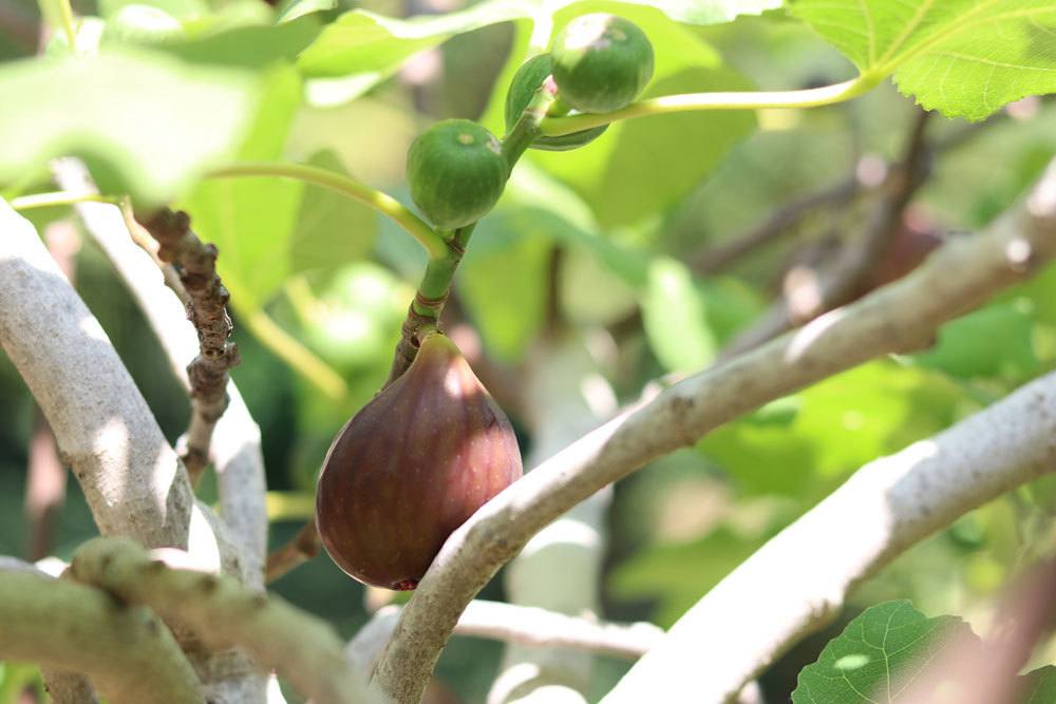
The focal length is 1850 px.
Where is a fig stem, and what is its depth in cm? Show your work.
Pixel: (717, 105)
Endpoints: (540, 127), (879, 82)
Size in pixels = sqrt((879 - 540)**2 + (127 - 82)**2) = 342 px
Real size ~ 7.8 cm
Depth = focal length * real size / size in pixels = 1850 * 7.8 / 342 = 42.2 cm
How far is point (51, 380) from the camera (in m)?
0.433
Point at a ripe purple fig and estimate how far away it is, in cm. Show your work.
Pixel: (413, 470)
Endpoints: (347, 573), (472, 370)
Size in pixels = sqrt((472 - 347)**2 + (573 - 370)**2) = 238 px
Real size ~ 5.5 cm
Depth = focal length * real size / size in pixels = 1850 * 5.5 / 238 = 42.8 cm
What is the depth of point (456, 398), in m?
0.429
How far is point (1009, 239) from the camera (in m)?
0.382
